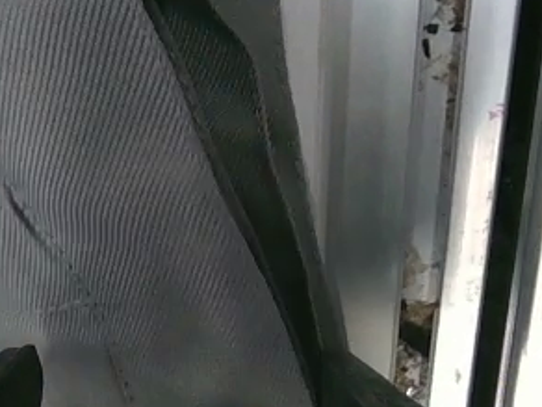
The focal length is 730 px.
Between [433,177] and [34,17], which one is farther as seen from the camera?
[433,177]

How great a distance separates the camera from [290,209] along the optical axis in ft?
0.452

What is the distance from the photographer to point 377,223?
163 mm

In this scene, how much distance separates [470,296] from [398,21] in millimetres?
60

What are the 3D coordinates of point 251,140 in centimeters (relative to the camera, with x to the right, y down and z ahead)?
(-0.4, -1.1, 13.2)

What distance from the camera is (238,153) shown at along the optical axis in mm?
130

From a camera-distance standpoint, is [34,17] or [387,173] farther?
[387,173]

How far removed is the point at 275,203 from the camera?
0.135m

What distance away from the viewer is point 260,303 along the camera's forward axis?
0.441ft

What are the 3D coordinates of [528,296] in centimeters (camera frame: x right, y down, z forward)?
(5.4, 2.0, 15.8)

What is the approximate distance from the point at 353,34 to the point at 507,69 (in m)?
0.031

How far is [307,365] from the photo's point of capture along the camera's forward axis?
0.454 ft

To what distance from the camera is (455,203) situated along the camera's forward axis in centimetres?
15.8

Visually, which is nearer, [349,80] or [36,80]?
[36,80]

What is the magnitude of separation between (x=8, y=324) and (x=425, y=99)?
100 mm

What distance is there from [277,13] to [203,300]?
2.22 inches

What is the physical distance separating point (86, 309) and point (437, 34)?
0.287 ft

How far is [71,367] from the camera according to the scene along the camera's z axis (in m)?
0.145

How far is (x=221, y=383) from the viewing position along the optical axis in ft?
0.459

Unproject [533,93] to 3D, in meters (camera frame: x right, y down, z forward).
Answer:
(0.051, -0.021, 0.151)

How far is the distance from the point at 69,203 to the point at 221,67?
36mm
